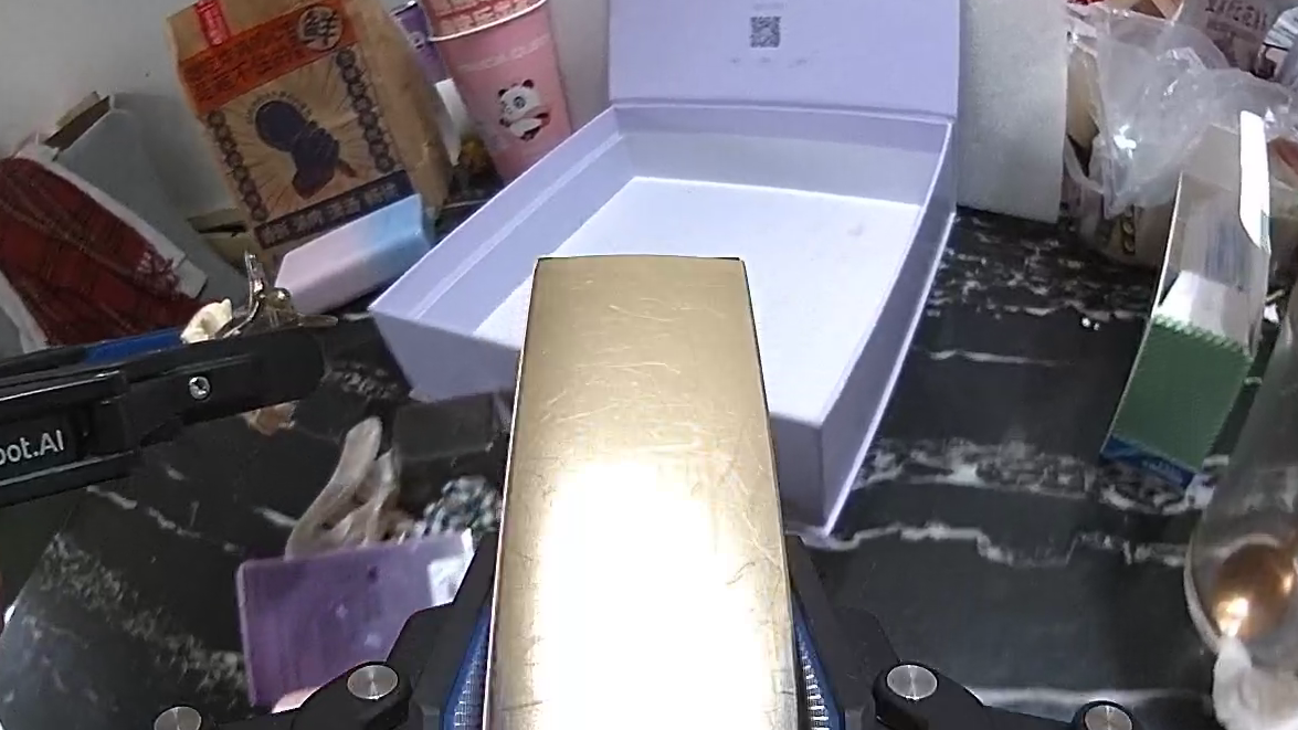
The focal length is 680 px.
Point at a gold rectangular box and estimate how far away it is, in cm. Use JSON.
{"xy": [641, 621], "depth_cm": 8.9}
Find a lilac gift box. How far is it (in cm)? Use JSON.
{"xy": [776, 123], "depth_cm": 37.2}
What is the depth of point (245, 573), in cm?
20.1
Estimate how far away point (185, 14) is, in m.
0.345
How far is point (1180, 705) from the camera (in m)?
0.145
